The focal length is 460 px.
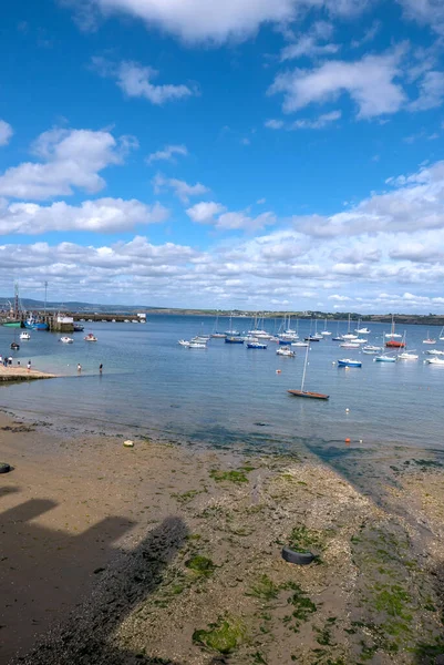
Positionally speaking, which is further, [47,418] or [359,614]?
[47,418]

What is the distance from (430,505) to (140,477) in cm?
1277

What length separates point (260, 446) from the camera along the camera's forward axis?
92.0 ft

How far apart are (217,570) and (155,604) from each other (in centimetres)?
236

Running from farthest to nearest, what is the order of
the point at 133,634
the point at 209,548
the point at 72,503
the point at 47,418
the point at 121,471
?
the point at 47,418
the point at 121,471
the point at 72,503
the point at 209,548
the point at 133,634

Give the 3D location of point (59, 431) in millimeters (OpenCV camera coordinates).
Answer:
(-10348, 6300, 29016)

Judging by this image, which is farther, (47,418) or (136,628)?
(47,418)

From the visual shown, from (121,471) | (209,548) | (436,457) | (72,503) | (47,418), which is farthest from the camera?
(47,418)

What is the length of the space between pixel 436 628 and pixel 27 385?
43.5m

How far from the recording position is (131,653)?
9.90 m

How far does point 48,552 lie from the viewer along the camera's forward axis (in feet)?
44.8

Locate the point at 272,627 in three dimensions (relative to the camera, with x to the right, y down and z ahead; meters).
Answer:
(1.24, 7.17, 11.09)

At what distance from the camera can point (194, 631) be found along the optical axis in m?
10.8

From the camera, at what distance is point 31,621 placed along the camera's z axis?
10.7m

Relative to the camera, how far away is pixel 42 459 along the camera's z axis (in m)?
22.8

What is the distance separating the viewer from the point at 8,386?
45.9m

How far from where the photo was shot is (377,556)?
1488 cm

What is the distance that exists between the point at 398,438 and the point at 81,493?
22.5 m

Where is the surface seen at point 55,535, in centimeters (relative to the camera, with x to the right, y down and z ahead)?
(-536, 656, 1473)

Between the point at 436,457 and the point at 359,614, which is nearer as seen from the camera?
the point at 359,614

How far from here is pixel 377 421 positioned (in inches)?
1463

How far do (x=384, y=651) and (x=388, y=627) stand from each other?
93 cm

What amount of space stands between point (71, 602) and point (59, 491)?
7605 mm
